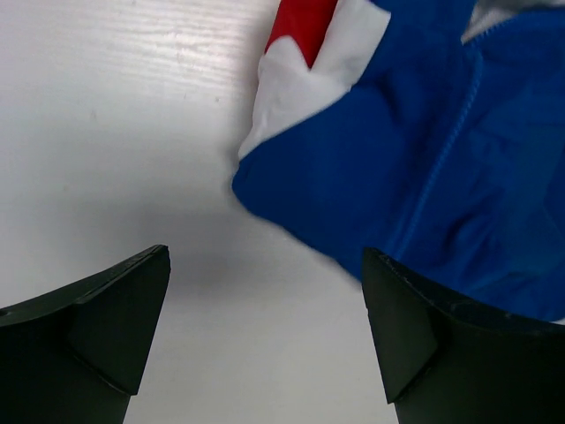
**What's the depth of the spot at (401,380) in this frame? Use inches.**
Close to 3.9 inches.

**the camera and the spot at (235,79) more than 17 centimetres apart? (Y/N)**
Y.

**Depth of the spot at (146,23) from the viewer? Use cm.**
Roughly 20.9 centimetres from the viewpoint.

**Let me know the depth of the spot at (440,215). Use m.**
About 0.230 metres from the camera.

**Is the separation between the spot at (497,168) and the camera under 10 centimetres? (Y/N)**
N.

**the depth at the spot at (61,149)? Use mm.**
Looks like 219 millimetres.

